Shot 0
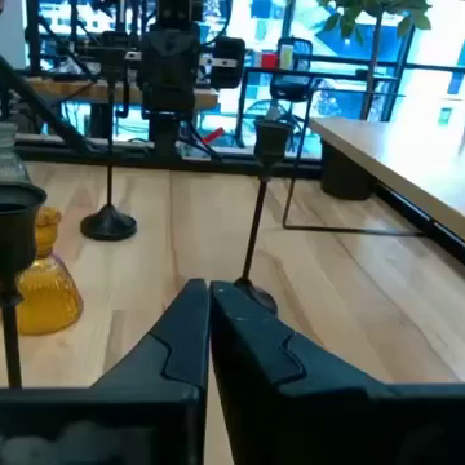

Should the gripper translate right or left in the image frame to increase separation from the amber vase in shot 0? Right
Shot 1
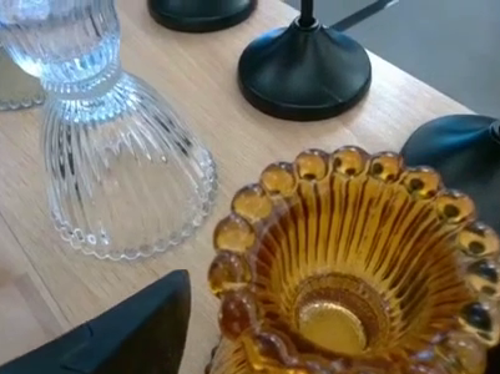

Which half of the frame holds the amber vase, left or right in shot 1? Right
